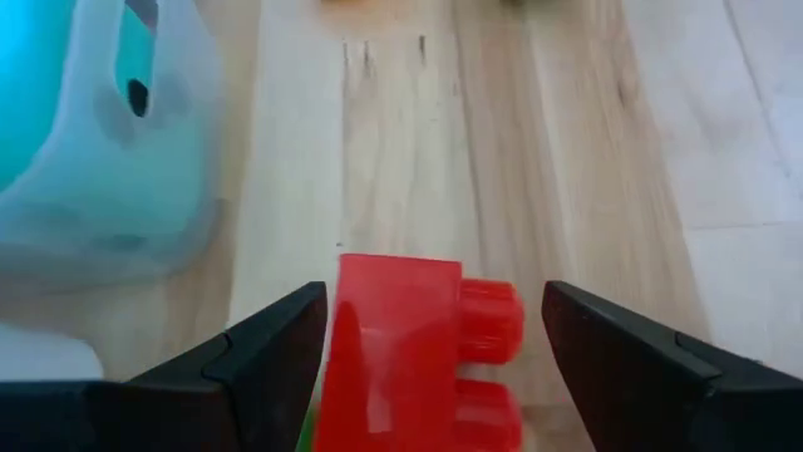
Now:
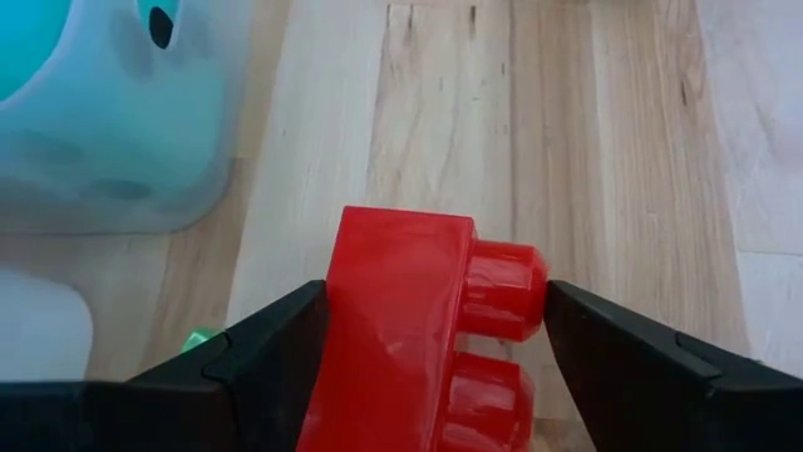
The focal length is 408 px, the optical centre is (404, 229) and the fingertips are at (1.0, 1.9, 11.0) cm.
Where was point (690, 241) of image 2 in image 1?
[641, 226]
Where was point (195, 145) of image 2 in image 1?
[181, 195]
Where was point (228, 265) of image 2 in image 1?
[224, 300]
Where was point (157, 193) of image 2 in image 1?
[151, 242]
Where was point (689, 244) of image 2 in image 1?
[641, 229]
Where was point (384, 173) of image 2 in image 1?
[358, 199]
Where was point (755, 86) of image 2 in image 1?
[682, 80]
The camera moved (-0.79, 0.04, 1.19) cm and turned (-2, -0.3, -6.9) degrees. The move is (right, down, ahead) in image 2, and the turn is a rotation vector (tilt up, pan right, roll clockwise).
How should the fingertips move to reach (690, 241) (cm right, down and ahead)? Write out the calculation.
Same point in image 1: (641, 226)
Lens distortion: small
With the camera's turn undone = (641, 226) rotated by (2, 0.3, 6.9) degrees = (643, 240)
Shift in x = 643 - 690 = -47 px
Pixels from centre = 643 - 404 = 239 px
Depth = (focal length * move right - pixels from centre * move ahead) / shift = (408 * (-0.79) - 239 * 1.19) / (-47) = (-322.32 - 284.41) / (-47) = -606.73 / (-47) = 12.9 cm
Right of the camera ≈ 9.2 cm
Down from the camera ≈ 0.4 cm
Offset = (right, down, depth) - fingertips = (9.2, 0.4, 12.9) - (1.0, 1.9, 11.0) = (8.2, -1.5, 1.9) cm
Between the fingers? no
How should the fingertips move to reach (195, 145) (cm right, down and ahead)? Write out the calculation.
Same point in image 1: (181, 195)
Lens distortion: small
With the camera's turn undone = (181, 195) rotated by (2, 0.3, 6.9) degrees = (189, 154)
Shift in y = 154 - 145 = 9 px, too small to triangulate
Depth ≈ 13.6 cm
Right of the camera = (x - centre x) * depth / focal length = (195 - 404) * 13.6 / 408 = -7.0 cm
Down from the camera = (y - centre y) * depth / focal length = (145 - 229) * 13.6 / 408 = -2.8 cm
Offset = (right, down, depth) - fingertips = (-7.0, -2.8, 13.6) - (1.0, 1.9, 11.0) = (-8.0, -4.7, 2.6) cm
Between the fingers? no
